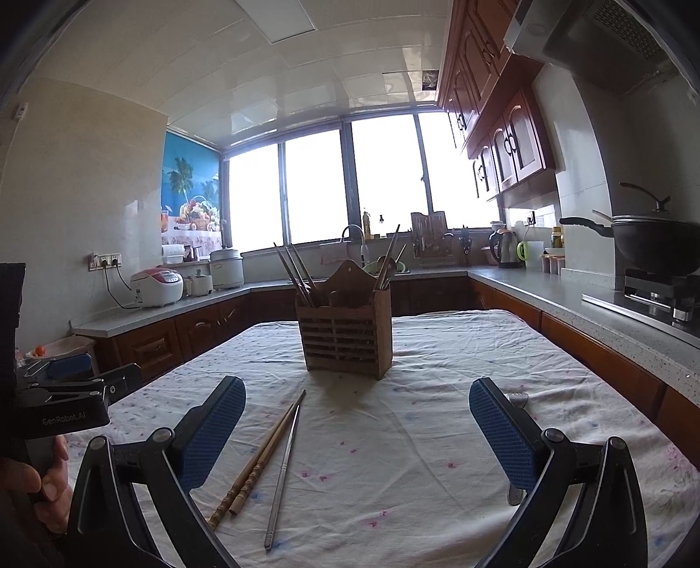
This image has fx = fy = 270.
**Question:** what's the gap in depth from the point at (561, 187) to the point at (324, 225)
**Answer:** 1.62 m.

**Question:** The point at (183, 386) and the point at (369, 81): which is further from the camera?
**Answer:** The point at (369, 81).

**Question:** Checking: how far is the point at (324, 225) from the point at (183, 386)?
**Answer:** 2.17 m.

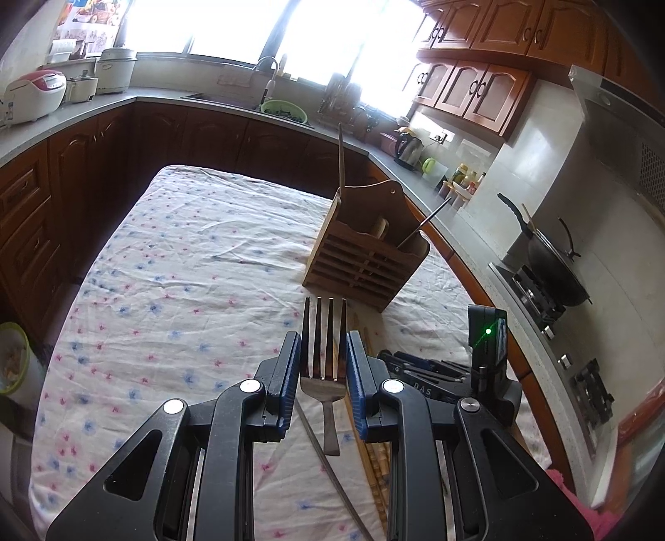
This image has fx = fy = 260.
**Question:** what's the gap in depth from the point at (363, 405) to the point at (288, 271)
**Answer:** 0.33 m.

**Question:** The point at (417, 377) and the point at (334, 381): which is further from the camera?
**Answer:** The point at (417, 377).

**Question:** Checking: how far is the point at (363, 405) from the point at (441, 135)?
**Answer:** 2.04 m.

